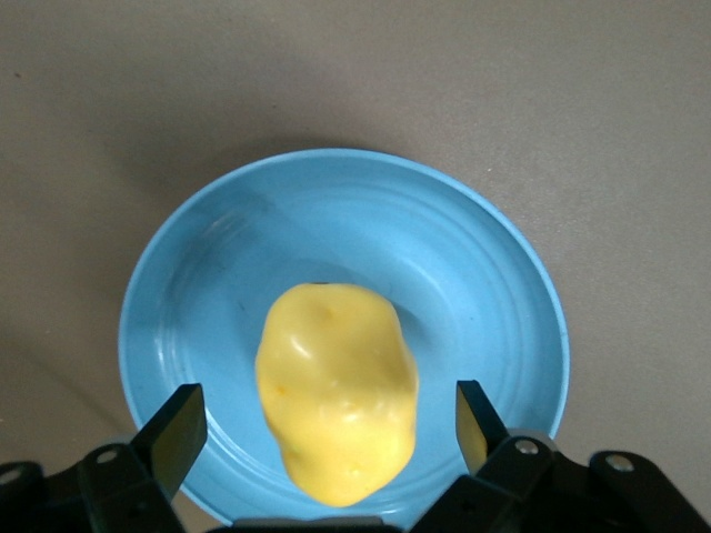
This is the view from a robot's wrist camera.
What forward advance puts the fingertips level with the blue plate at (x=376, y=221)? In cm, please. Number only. 2.3
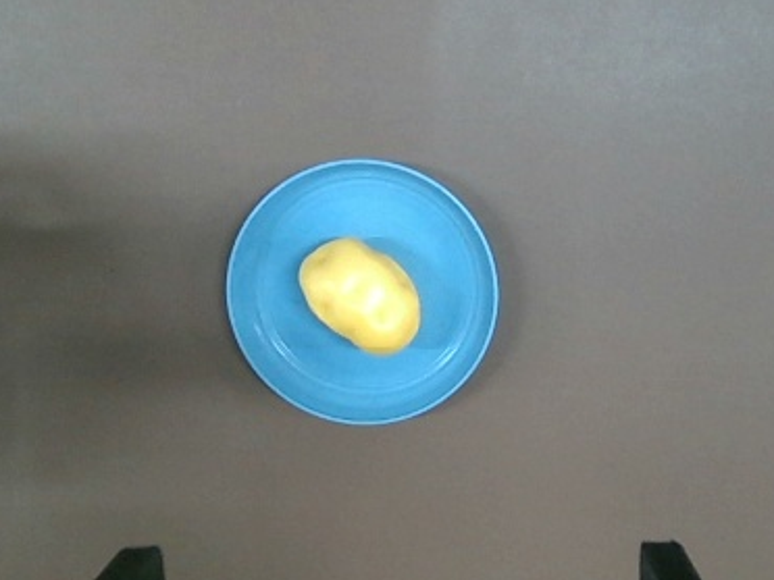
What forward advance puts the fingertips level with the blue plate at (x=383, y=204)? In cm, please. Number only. 42.6
